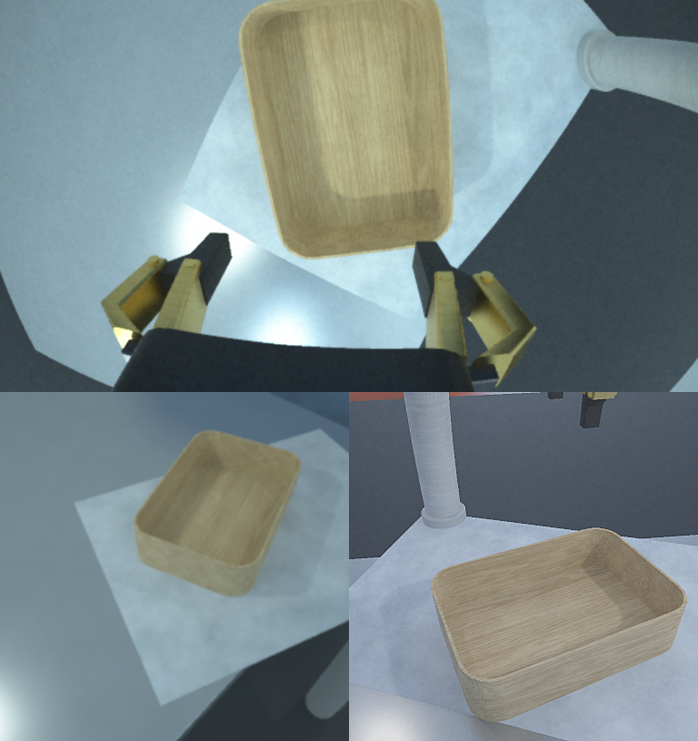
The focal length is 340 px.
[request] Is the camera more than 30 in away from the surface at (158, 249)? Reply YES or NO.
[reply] NO.
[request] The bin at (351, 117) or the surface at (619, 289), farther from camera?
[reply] surface at (619, 289)
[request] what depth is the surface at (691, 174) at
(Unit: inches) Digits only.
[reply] 46.0
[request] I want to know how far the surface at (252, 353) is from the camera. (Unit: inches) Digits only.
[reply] 2.4
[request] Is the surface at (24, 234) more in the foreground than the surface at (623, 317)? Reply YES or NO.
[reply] YES.
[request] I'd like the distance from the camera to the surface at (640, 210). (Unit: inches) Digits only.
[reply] 48.9
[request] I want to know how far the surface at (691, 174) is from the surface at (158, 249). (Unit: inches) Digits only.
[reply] 91.0
